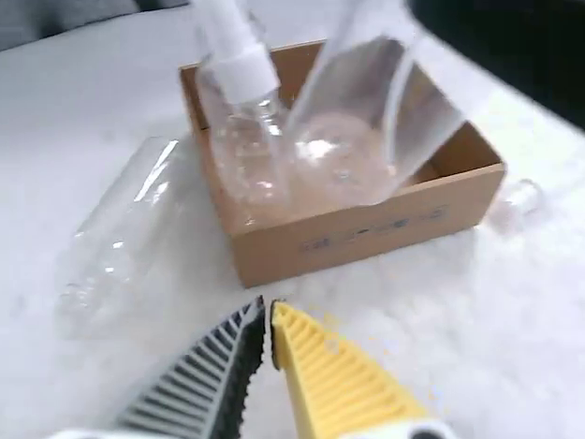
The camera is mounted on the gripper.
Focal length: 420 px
the spot at pixel (523, 411) depth from viewpoint: 205 millimeters.
the spot at pixel (453, 217) depth beyond the spot at pixel (2, 414): 45 millimeters.
range to the spot at pixel (352, 309): 238 millimeters.
the spot at pixel (305, 386) distance from lens: 92 millimeters.
the spot at pixel (21, 278) z distance from camera: 250 millimeters.
